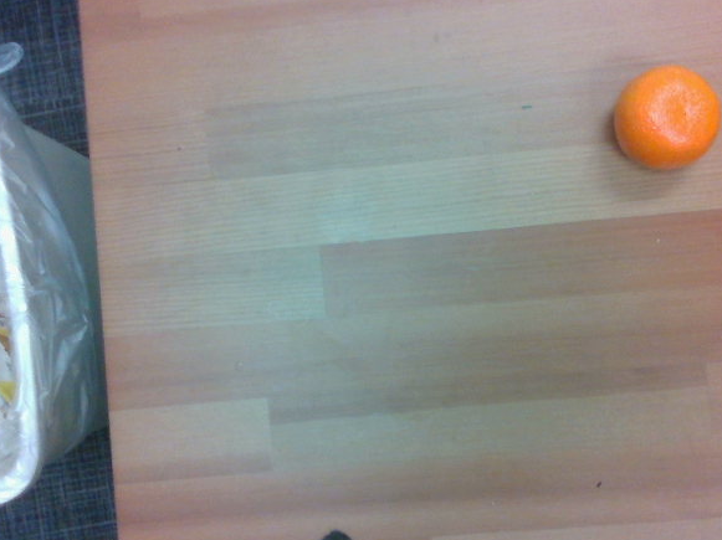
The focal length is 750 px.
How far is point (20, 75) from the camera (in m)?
1.158
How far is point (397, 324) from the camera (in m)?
0.430
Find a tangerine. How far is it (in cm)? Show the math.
Position in the image: (667, 117)
Edges: (620, 94), (713, 141)
Apparent span = √((713 − 620)² + (141 − 94)²) = 104 px
Physical span ≈ 5.3 cm
Depth = focal length × physical span ÷ apparent span = 750 × 5.3 ÷ 104 = 38.2 cm
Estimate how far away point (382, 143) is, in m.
0.436
